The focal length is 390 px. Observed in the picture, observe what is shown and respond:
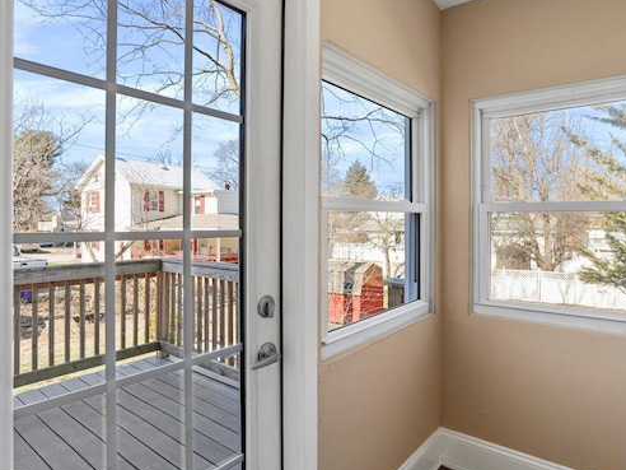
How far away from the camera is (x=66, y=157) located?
863 mm

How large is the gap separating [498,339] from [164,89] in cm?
192

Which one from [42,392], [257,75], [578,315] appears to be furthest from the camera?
[578,315]

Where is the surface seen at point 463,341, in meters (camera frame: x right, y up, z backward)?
(0.84, -0.59, -2.13)

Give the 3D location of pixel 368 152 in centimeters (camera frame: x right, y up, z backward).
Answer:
(26, 38, -177)

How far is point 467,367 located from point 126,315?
1812 millimetres

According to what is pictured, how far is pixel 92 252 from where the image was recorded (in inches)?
35.5

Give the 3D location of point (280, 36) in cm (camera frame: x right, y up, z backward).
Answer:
(-10, 64, -127)

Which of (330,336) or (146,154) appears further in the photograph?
(330,336)

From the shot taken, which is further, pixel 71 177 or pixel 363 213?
pixel 363 213

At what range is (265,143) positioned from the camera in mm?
1238

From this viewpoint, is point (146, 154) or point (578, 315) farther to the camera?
point (578, 315)

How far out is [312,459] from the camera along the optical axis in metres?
1.32

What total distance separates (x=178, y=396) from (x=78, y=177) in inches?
23.4

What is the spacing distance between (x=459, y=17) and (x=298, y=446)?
2.21 meters

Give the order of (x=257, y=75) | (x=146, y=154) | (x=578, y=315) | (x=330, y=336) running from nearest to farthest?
(x=146, y=154)
(x=257, y=75)
(x=330, y=336)
(x=578, y=315)

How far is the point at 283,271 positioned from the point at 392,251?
808 mm

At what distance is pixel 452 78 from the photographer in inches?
83.2

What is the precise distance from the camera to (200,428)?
3.65 feet

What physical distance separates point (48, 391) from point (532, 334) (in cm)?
197

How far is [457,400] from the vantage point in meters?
2.15

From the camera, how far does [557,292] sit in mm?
1906

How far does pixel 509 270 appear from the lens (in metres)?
2.05
